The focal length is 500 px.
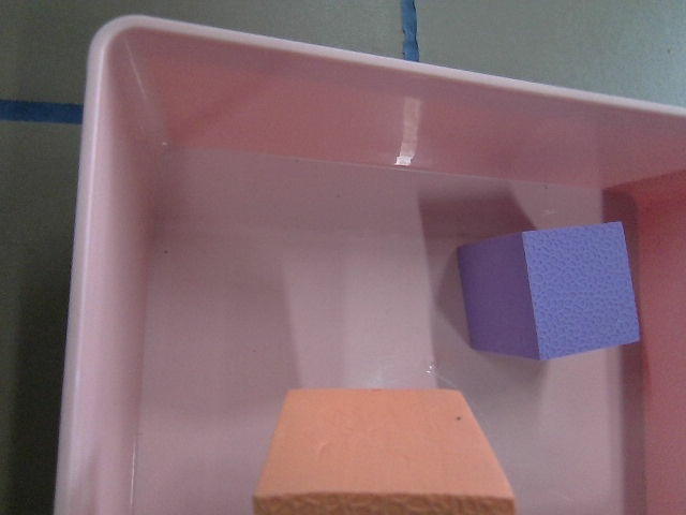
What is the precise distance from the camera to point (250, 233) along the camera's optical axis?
25.7cm

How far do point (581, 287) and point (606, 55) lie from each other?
185 millimetres

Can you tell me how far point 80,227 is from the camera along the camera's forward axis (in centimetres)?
14.4

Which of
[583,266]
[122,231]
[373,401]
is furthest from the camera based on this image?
[583,266]

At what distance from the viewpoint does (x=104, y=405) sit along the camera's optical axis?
0.556 feet

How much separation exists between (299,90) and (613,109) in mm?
128

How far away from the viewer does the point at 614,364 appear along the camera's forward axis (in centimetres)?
31.3

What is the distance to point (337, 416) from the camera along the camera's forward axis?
4.95 inches

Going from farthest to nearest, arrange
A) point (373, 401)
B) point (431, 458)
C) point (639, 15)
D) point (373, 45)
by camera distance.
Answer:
point (639, 15), point (373, 45), point (373, 401), point (431, 458)

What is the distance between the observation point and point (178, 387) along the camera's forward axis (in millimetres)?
241

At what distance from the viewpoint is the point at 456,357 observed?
0.927 feet

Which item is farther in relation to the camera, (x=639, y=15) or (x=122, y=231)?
(x=639, y=15)

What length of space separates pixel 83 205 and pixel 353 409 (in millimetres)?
96

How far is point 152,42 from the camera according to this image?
15.9 centimetres

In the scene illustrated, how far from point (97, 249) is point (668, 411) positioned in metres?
0.329

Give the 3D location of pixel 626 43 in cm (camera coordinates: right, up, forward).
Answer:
(19.3, 14.8, 33.9)

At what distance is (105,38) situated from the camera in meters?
0.148

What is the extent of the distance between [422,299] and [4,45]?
244mm

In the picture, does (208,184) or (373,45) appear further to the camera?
(373,45)

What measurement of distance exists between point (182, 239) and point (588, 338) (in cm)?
20.5

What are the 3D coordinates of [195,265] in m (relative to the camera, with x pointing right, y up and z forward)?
(-0.074, -0.003, 0.248)

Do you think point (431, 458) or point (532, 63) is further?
point (532, 63)

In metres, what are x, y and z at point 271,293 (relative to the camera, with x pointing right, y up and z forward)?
(-0.037, -0.017, 0.258)
